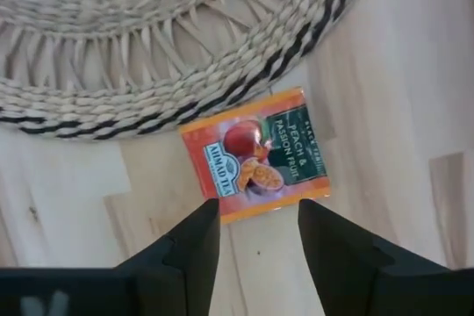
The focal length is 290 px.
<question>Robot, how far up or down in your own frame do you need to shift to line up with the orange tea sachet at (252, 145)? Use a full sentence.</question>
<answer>The TCP, moving up or down in the tool frame to center on the orange tea sachet at (252, 145), needs to go 0.003 m up.</answer>
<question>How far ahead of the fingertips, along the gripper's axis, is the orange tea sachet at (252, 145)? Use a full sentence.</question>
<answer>For the fingertips to be even with the orange tea sachet at (252, 145), the arm must advance 0.069 m.</answer>
